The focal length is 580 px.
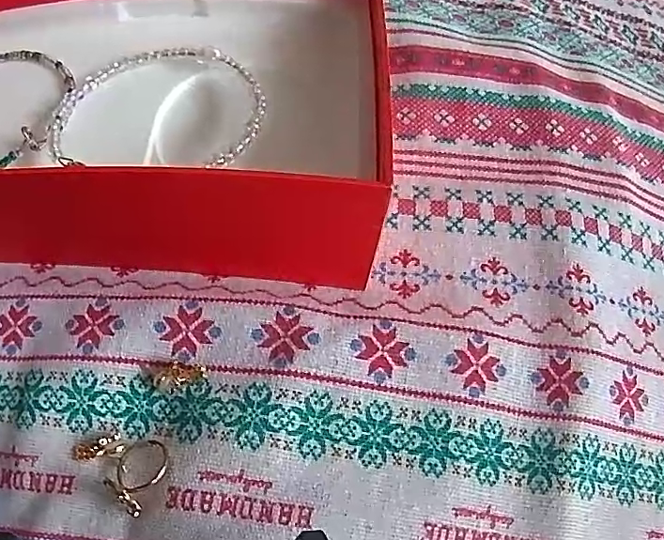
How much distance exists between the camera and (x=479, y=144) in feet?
0.69

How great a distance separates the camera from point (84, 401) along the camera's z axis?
153 millimetres

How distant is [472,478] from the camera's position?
15.3 centimetres

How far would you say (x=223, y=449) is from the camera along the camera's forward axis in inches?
5.87

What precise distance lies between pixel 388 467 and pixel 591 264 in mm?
99

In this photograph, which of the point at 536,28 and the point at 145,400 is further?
the point at 536,28

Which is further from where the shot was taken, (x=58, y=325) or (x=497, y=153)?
(x=497, y=153)

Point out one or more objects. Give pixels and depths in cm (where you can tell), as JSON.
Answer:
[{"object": "red box", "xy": [123, 225], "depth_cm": 15.3}, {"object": "silver bracelet", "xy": [258, 103]}, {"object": "patterned cloth", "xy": [555, 329], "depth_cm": 17.4}]

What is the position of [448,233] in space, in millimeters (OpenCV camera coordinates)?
(39, -13, 192)

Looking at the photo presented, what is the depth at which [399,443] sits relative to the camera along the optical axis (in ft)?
0.51

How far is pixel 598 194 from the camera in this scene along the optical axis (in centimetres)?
19.8

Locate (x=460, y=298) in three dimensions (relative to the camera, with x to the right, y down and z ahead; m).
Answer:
(0.041, 0.007, 0.180)

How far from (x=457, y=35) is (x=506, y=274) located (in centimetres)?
10.9

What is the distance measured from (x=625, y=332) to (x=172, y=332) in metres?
0.15

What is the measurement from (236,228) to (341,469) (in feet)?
0.23

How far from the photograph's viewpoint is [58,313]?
0.16 metres

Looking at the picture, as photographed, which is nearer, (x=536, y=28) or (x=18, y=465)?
(x=18, y=465)

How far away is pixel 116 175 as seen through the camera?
131 millimetres
